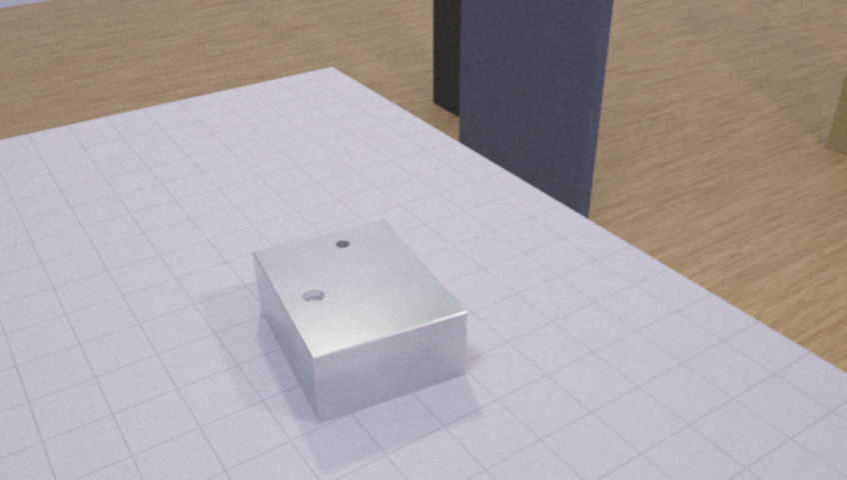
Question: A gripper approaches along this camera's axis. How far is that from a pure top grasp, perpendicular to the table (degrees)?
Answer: 58

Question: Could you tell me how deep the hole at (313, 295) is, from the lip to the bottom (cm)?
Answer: 0.3

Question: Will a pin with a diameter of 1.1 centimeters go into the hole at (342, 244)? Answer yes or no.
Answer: no

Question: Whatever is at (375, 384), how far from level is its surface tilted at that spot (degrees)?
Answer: 90

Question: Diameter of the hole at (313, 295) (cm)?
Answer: 0.9

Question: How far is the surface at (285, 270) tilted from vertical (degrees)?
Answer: 90

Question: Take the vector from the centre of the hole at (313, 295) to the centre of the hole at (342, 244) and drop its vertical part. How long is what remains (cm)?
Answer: 3.8

